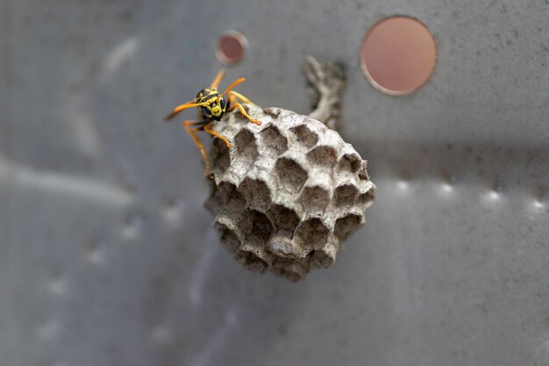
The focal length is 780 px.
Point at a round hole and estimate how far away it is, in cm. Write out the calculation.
Pixel: (398, 55)
Edge pixels: (387, 93), (409, 17)
Span in pixels = sqrt((409 - 387)**2 + (93 - 17)**2) = 79 px
Physical span ~ 1.4 cm
Distance = focal length * physical span / span in pixels = 780 * 1.4 / 79 = 13.8 cm
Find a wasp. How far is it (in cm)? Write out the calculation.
Pixel: (212, 111)
Edge pixels: (192, 137), (241, 77)
Span in pixels = sqrt((241 - 192)**2 + (137 - 77)**2) = 77 px
Physical span ~ 1.1 cm
Distance = focal length * physical span / span in pixels = 780 * 1.1 / 77 = 11.1 cm
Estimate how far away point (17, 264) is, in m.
0.15
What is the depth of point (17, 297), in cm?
15.3
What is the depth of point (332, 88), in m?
0.13
